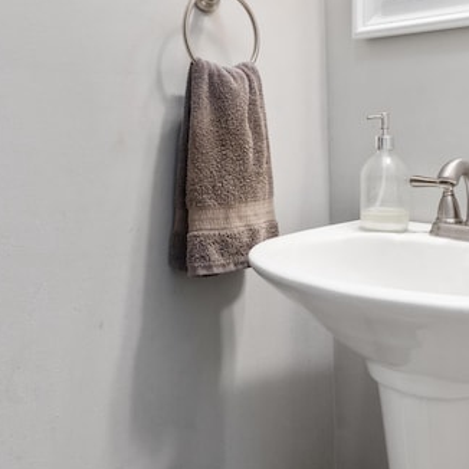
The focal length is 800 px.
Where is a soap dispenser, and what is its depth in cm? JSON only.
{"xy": [384, 184], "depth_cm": 134.1}
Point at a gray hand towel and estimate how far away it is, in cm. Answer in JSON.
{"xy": [222, 171], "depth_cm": 126.3}
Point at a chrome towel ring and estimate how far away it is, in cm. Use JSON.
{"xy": [209, 3], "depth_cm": 134.2}
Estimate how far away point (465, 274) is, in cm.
120.5
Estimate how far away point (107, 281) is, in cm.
121.1
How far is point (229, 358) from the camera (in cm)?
138.2
